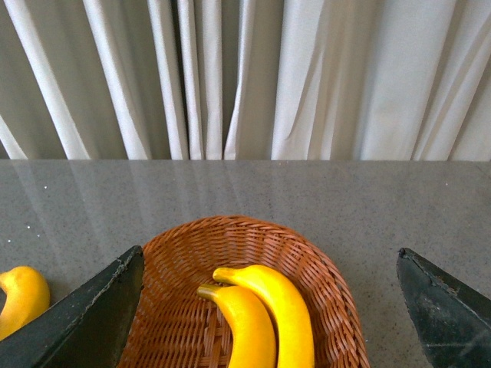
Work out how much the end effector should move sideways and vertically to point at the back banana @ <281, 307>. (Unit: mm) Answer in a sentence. Move 25 millimetres to the right and 175 millimetres down.
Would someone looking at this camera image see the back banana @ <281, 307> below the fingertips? Yes.
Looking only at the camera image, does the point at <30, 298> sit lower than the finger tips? Yes.
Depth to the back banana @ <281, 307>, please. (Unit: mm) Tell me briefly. Looks like 290 millimetres.
